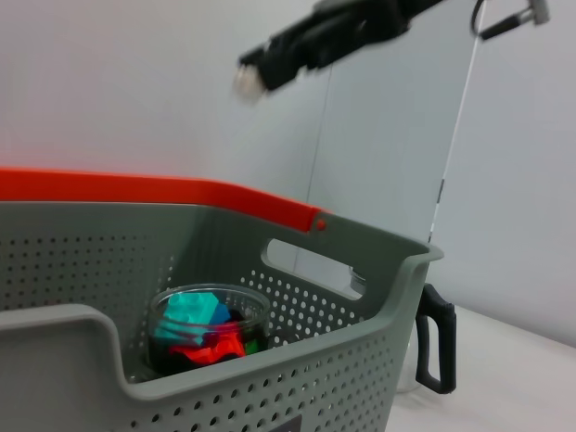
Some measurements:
In this picture, how far from the camera is the point at (447, 206) in cm? Digits only.
Answer: 97.4
Tell me how far into the scene the point at (253, 176) sits, measured from the camera. (Unit: cm) Digits only.
Answer: 61.5
quick check: the point at (189, 222) or the point at (46, 144) closer to cam?
Answer: point at (46, 144)
